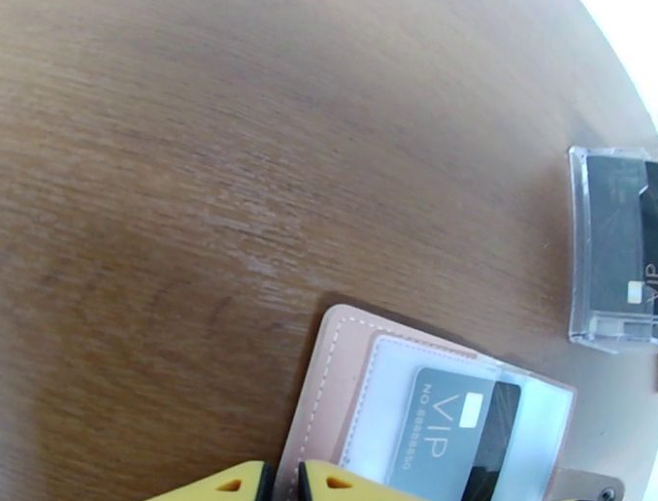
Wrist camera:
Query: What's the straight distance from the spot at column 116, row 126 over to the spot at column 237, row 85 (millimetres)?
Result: 30
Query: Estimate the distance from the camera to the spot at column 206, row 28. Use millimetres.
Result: 85
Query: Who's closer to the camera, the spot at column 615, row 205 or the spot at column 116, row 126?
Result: spot at column 116, row 126
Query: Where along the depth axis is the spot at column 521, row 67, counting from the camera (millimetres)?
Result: 161
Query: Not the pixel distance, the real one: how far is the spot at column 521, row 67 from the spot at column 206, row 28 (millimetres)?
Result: 146
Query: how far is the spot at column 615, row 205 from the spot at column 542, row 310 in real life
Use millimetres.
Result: 83
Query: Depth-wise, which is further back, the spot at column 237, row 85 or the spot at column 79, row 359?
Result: spot at column 237, row 85
